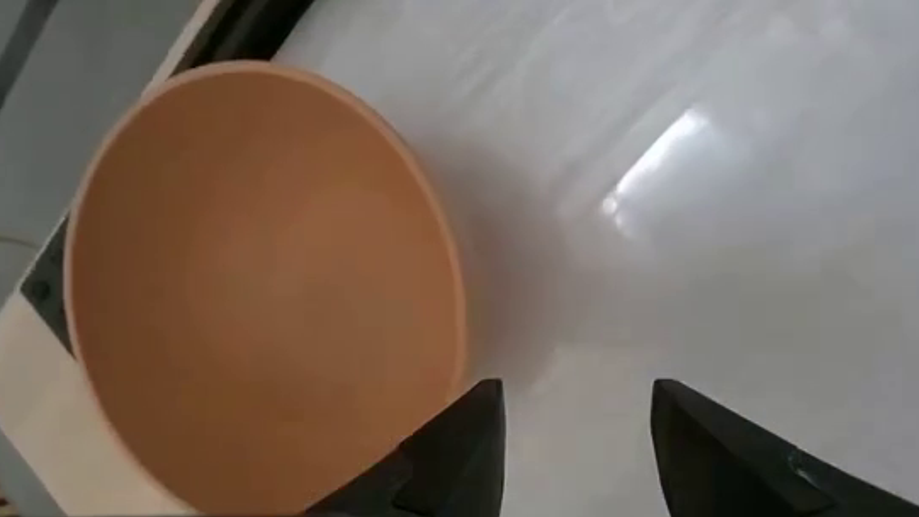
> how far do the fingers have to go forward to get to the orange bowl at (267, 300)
Close to 13.6 cm.
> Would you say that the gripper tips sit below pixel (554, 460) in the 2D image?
No.
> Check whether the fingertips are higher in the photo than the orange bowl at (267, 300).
No.
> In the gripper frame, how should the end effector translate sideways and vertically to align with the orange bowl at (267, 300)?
It's 12.7 cm left and 2.4 cm down in the gripper's frame.
